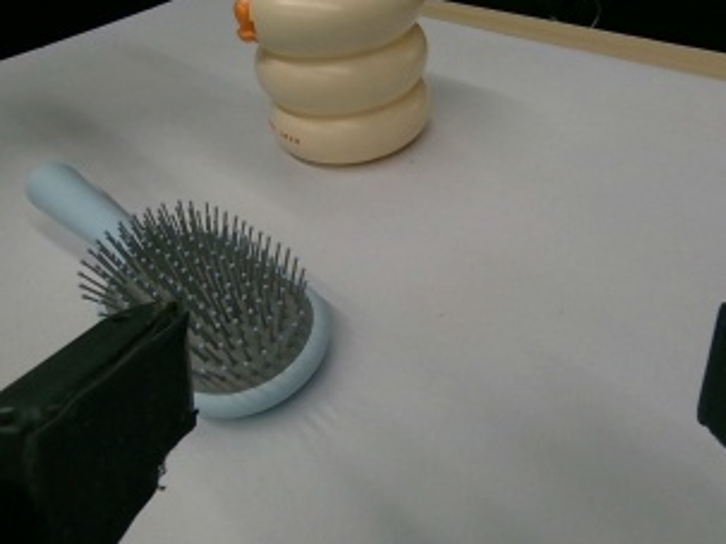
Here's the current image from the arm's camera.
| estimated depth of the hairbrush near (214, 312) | 20 centimeters |
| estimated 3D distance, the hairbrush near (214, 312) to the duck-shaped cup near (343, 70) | 15 centimeters |
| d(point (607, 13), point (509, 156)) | 158 centimeters |
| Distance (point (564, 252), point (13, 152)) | 39 centimeters |
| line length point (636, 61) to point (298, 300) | 37 centimeters |
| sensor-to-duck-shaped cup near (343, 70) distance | 27 centimeters |
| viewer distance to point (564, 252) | 24 centimeters |
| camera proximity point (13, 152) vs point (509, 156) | point (509, 156) |
